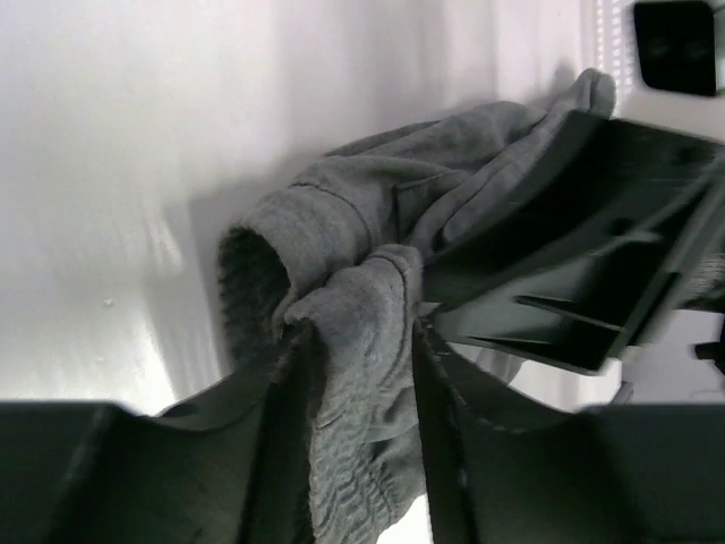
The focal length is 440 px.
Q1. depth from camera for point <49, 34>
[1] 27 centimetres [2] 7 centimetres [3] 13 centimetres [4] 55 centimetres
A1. [3]

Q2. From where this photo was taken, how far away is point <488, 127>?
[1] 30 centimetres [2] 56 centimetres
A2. [1]

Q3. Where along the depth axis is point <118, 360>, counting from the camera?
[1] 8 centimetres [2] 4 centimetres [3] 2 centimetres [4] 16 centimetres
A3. [4]

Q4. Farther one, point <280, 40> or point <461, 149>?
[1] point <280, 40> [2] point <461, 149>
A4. [2]

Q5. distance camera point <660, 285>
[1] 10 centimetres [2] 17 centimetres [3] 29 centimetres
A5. [2]

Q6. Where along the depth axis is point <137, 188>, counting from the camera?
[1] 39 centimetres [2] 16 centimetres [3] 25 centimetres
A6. [2]

